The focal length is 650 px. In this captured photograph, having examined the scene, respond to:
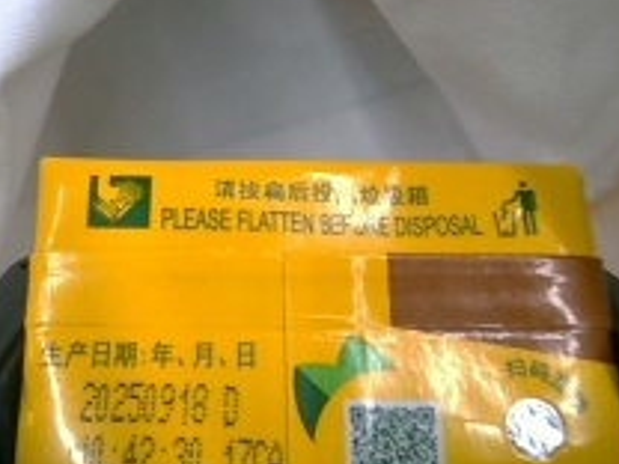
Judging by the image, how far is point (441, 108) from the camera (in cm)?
23.3

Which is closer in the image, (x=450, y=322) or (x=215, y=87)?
(x=450, y=322)

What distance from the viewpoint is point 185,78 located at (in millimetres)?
219

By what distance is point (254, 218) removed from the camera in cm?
7.5

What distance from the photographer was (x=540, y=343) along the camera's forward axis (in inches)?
2.88

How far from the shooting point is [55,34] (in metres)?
0.119

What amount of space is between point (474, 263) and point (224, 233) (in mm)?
29

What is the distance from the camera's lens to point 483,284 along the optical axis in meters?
0.075

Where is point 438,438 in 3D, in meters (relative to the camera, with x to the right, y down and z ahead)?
(0.013, 0.021, 0.068)

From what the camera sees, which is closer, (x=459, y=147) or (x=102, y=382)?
(x=102, y=382)

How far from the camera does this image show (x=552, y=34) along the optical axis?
0.401 ft

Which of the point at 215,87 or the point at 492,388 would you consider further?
the point at 215,87

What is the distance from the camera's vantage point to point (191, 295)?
0.071 metres

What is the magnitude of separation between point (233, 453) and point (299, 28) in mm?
193

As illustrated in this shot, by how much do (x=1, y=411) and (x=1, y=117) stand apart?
71mm

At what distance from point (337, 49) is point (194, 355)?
18.4cm

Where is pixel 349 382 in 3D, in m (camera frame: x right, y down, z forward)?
(0.004, 0.016, 0.070)

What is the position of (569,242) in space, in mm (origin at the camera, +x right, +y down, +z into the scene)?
(29, 1, 78)

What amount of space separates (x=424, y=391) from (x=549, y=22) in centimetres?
8.0

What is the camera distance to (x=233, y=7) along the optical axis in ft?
0.759

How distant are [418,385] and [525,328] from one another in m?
0.014
